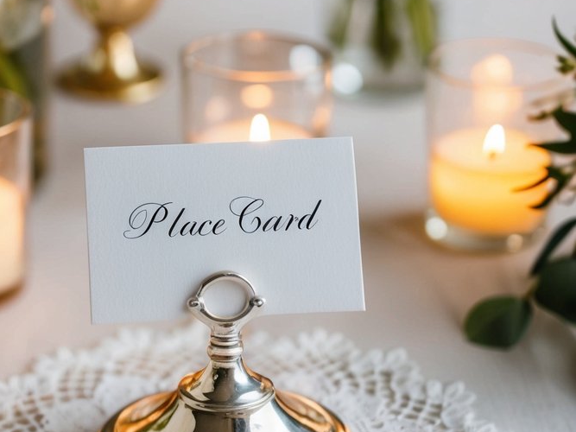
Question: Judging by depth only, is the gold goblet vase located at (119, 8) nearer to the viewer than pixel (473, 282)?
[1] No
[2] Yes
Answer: 1

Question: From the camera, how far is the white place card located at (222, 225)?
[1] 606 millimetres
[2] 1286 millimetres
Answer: 1

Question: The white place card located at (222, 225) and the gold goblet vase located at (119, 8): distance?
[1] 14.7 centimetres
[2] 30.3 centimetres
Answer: 2

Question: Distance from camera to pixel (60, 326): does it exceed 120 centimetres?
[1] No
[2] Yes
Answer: 1

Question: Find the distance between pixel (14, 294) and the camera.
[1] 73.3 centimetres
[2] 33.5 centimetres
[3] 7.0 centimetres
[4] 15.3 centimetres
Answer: 1

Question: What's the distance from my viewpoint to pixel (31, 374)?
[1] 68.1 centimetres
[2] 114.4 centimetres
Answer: 1

